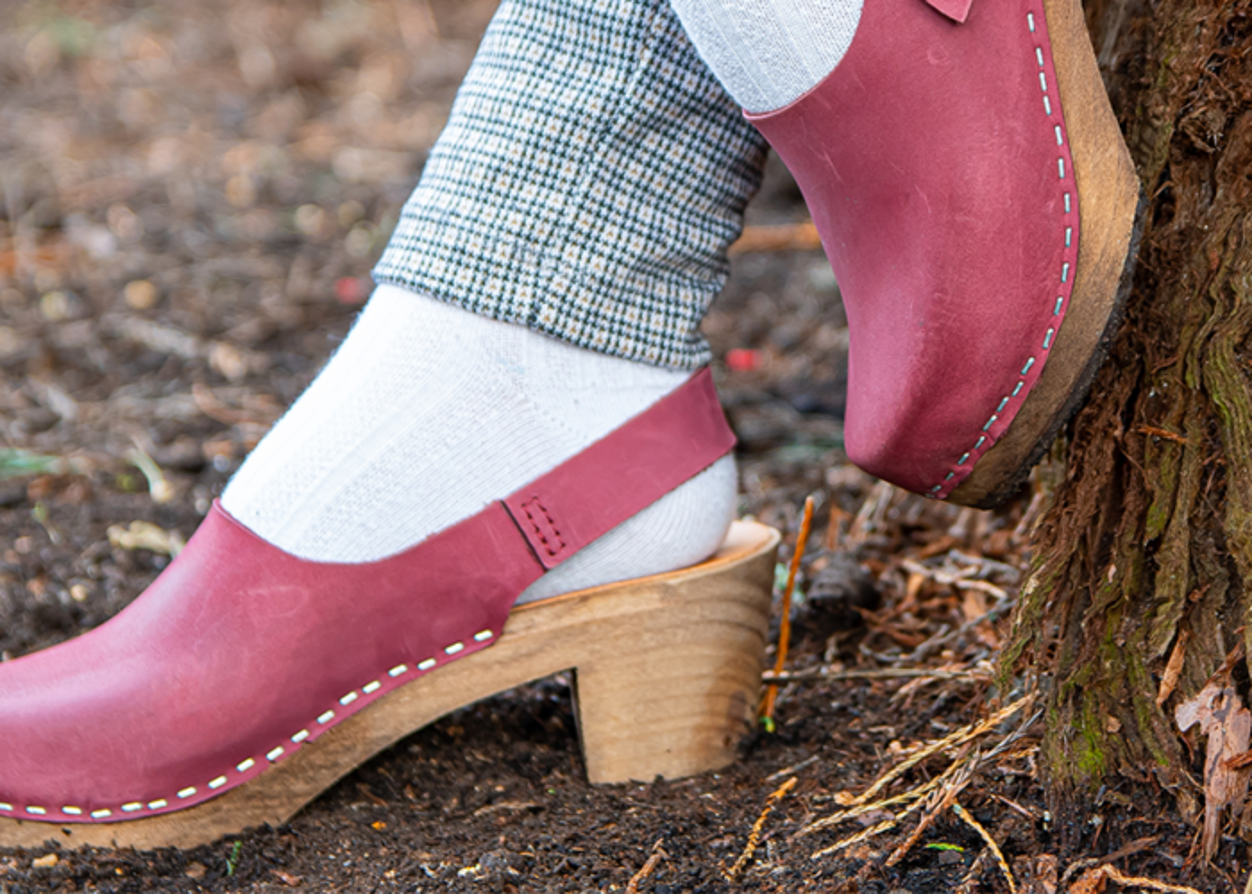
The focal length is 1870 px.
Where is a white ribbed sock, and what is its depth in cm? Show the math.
Location: (462, 444)
Endpoints: (269, 433), (734, 462)
Span in the image = sqrt((734 - 269)**2 + (462 - 433)**2) = 466 px
Physical span ~ 13.7 cm
Distance from the camera = focal length * physical span / span in the image = 1870 * 13.7 / 466 = 55.0 cm
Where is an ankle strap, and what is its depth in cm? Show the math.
Location: (623, 472)
Endpoints: (526, 539), (719, 406)
Span in the image = sqrt((719 - 526)**2 + (539 - 406)**2) = 234 px
Physical span ~ 7.0 cm
Distance from the camera = focal length * physical span / span in the image = 1870 * 7.0 / 234 = 55.9 cm
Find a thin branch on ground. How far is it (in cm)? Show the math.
Location: (787, 610)
Endpoints: (766, 725), (809, 497)
Span in the image = sqrt((809 - 766)**2 + (725 - 497)**2) = 232 px
Physical span ~ 7.3 cm
Distance from the camera = focal length * physical span / span in the image = 1870 * 7.3 / 232 = 58.8 cm
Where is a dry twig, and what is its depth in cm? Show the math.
Location: (875, 674)
Endpoints: (764, 676), (989, 674)
Span in the image = sqrt((989 - 764)**2 + (676 - 674)**2) = 225 px
Physical span ~ 6.9 cm
Distance from the camera = focal length * physical span / span in the image = 1870 * 6.9 / 225 = 57.3 cm
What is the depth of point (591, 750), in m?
0.562
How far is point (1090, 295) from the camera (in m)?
0.481
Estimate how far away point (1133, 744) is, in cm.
47.4
